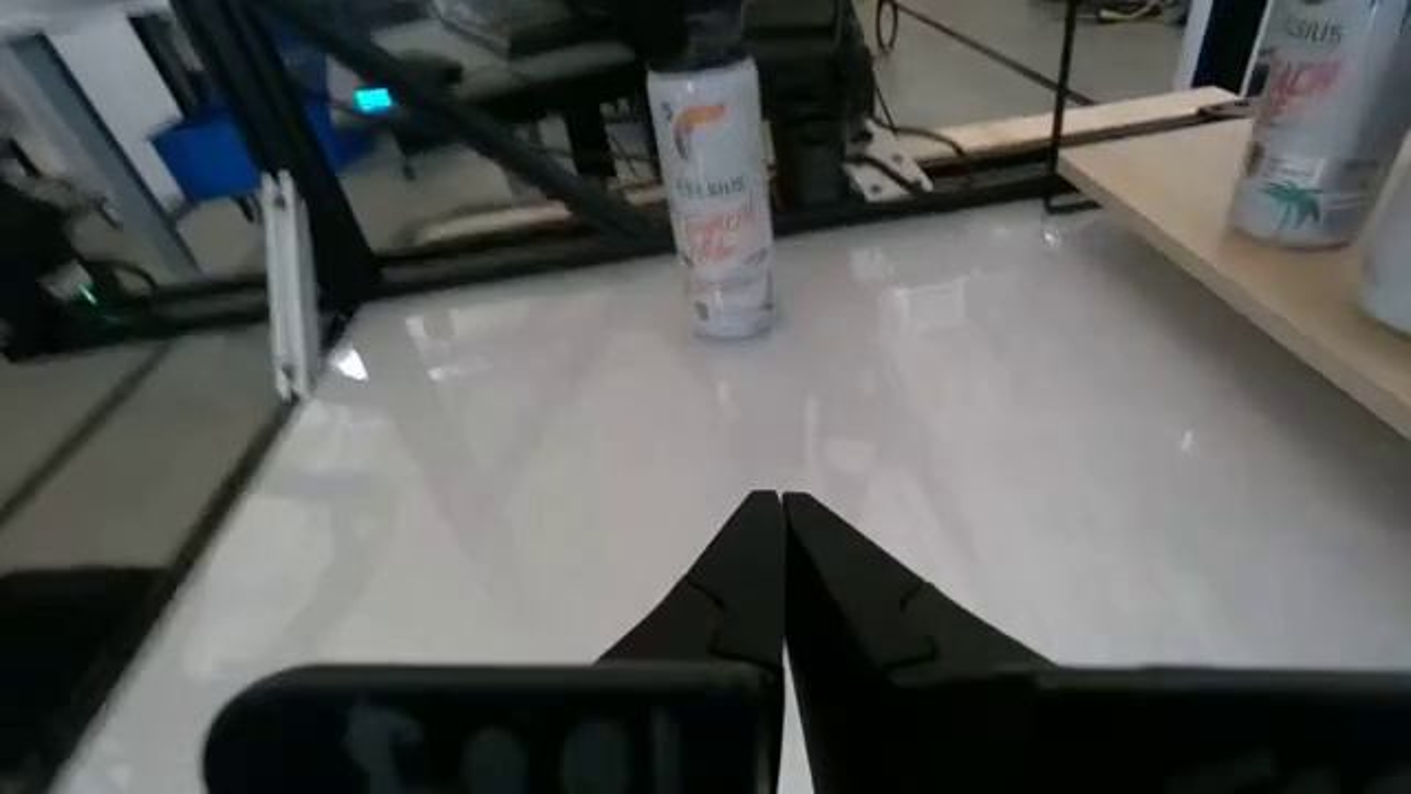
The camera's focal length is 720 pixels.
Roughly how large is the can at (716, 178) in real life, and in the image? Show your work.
Actual span ≈ 15.0 cm
Endpoints: (700, 68), (739, 337)
Span in the image = √((739 - 700)² + (337 - 68)²) = 272 px
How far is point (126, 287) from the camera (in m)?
0.60
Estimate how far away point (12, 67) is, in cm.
207.7
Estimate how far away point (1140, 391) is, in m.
0.35
